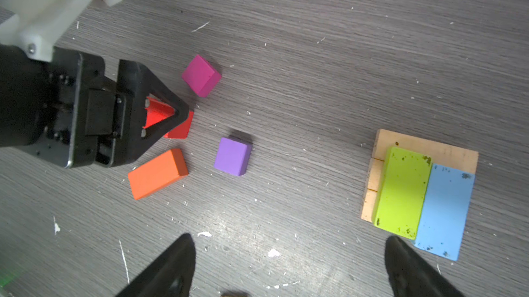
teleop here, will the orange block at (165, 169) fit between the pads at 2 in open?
Yes
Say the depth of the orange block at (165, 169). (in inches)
The camera is 9.0 in from the orange block at (165, 169).
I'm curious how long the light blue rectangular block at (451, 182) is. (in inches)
It measures roughly 2.3 in.
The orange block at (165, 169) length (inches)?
Best guess, 2.6 in.
